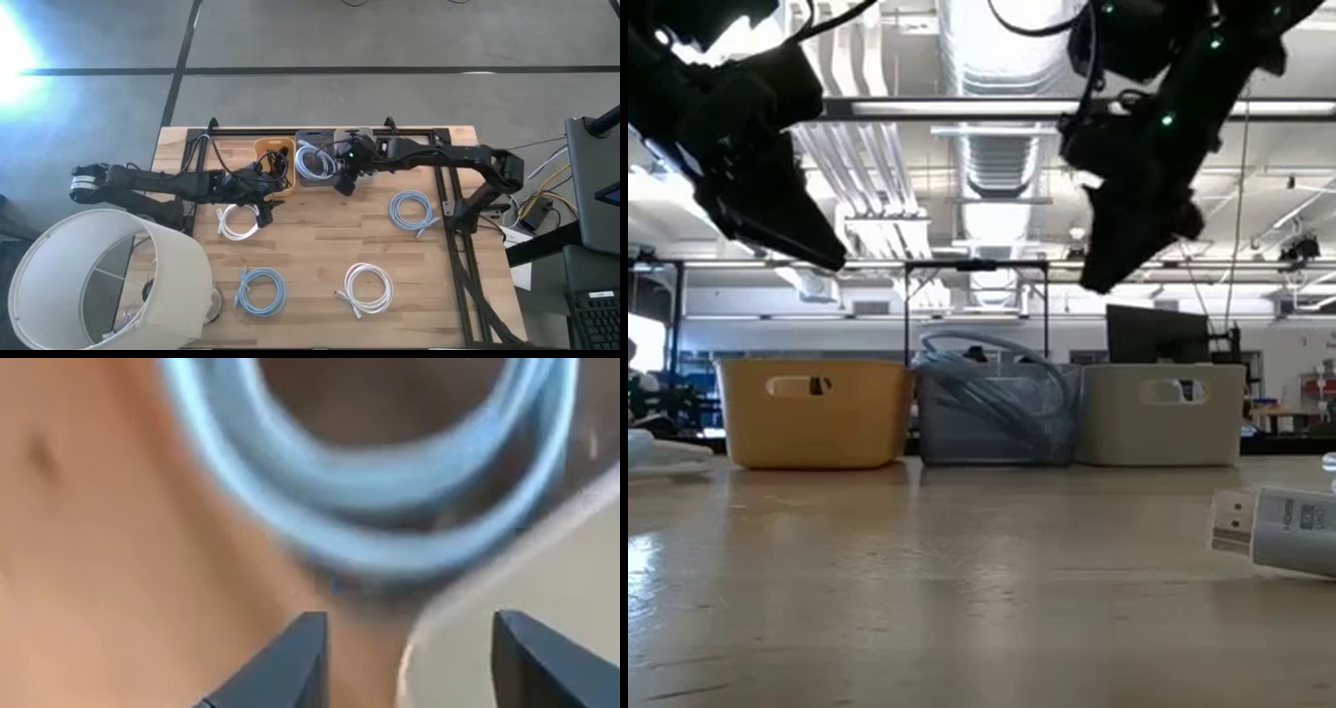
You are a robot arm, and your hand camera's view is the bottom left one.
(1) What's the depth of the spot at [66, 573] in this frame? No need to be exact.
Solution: 10in
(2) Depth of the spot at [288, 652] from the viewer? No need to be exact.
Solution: 4in
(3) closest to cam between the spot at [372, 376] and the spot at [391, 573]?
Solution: the spot at [391, 573]
